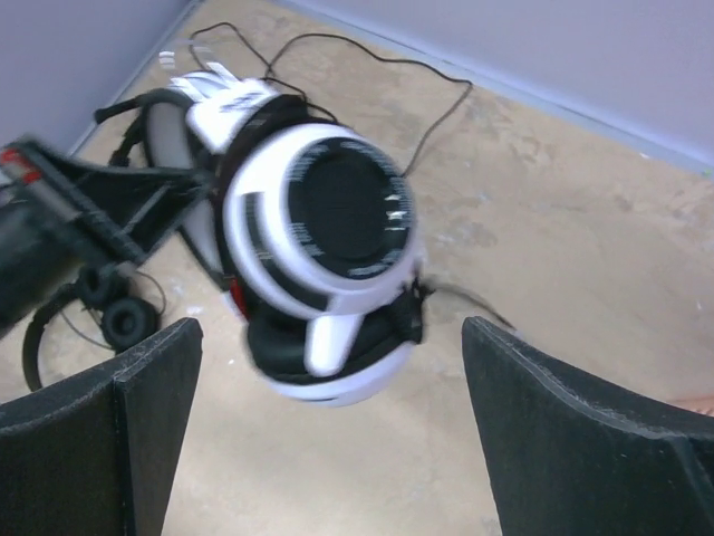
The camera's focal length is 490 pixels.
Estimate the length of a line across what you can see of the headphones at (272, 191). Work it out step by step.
Actual size ~ 19.0 cm
Edges: (190, 73), (397, 370)
Size in the image = sqrt((397 - 190)**2 + (370 - 73)**2) = 362 px
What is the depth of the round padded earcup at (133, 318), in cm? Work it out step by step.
Actual size ~ 7.0 cm
Edges: (102, 334), (154, 308)
Size in the image = sqrt((154 - 102)**2 + (334 - 308)**2) = 58 px
Distance from the camera = focal length * actual size / size in the image = 490 * 7.0 / 58 = 59.1 cm
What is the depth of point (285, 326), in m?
0.243
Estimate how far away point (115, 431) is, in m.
0.091
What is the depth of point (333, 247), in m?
0.210
